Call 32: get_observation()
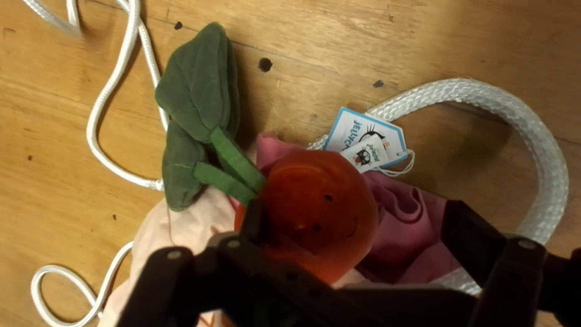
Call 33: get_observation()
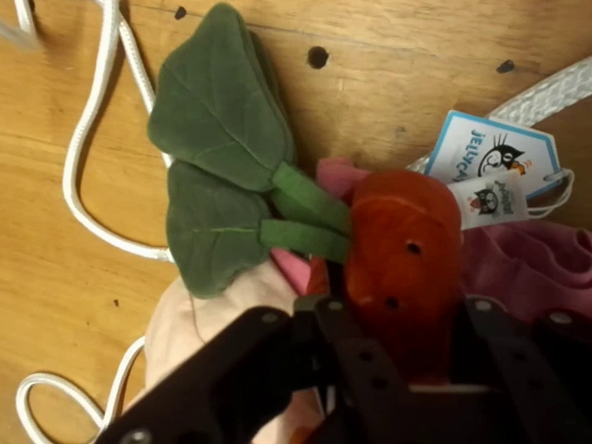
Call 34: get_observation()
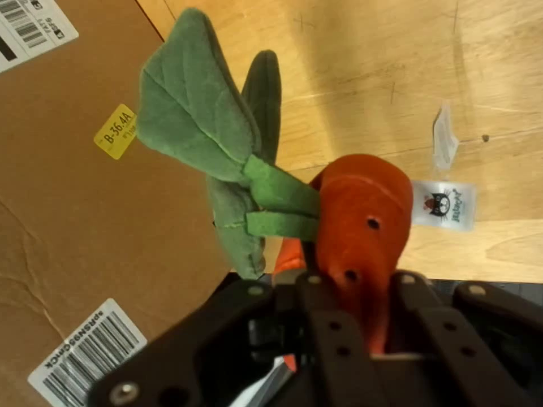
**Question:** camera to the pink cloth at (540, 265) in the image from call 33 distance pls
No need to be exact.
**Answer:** Somewhere near 16 cm.

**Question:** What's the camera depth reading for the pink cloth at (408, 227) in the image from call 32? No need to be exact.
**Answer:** Roughly 19 cm from the viewpoint.

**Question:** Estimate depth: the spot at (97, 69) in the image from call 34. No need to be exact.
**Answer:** The depth is 35 cm.

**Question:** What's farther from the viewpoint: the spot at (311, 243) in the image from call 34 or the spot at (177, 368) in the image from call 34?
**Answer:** The spot at (311, 243) in the image from call 34 is deeper.

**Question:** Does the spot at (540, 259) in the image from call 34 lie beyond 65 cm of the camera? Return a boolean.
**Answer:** false

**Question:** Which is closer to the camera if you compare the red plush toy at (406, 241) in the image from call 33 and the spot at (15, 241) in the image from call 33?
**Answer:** The nearer one is the red plush toy at (406, 241) in the image from call 33.

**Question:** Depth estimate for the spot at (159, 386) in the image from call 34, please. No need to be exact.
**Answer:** About 8 cm.

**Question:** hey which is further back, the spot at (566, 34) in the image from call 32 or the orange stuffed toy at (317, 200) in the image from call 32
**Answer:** The spot at (566, 34) in the image from call 32 sits farther back.

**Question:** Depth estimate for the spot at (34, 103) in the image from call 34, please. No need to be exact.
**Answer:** 31 cm.

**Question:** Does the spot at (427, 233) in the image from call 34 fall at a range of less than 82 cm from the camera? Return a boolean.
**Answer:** true

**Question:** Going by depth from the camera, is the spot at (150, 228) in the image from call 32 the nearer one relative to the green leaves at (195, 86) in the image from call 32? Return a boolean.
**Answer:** false

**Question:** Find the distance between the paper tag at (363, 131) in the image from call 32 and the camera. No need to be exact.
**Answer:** Around 21 cm.

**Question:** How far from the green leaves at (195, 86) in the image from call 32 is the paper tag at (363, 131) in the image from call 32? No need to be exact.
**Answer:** I'd say 10 cm.

